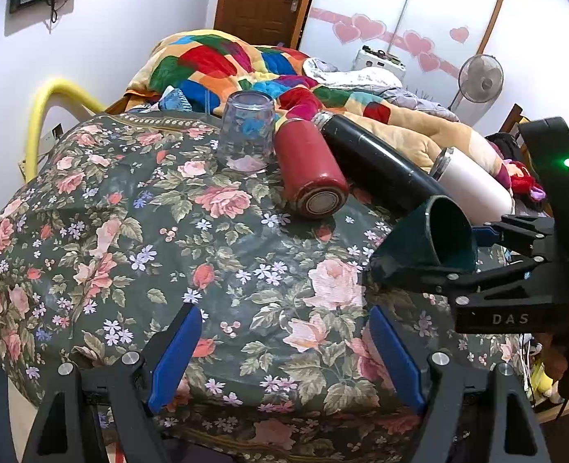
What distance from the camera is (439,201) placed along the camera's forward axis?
6.79 inches

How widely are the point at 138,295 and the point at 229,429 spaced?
0.201 metres

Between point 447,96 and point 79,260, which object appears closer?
point 79,260

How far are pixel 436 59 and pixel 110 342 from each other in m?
2.484

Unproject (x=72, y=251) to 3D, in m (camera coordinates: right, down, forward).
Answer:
(-0.266, 0.022, 0.233)

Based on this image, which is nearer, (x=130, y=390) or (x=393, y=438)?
(x=130, y=390)

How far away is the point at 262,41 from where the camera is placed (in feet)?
6.906

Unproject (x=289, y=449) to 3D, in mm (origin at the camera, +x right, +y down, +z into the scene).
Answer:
(6, 274, 231)

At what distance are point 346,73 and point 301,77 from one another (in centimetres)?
26.4

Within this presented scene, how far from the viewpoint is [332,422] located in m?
0.226

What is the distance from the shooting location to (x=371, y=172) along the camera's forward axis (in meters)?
0.282

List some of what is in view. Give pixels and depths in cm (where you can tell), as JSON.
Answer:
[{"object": "floral cloth", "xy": [162, 243], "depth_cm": 21.8}, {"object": "inverted clear glass", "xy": [247, 130]}]

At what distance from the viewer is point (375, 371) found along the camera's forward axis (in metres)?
0.179

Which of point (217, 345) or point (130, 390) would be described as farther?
point (217, 345)

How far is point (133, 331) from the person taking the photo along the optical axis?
163 millimetres

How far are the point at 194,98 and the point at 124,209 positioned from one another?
38.3 cm

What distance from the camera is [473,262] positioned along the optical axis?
159 millimetres

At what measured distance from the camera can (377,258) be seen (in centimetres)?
20.6
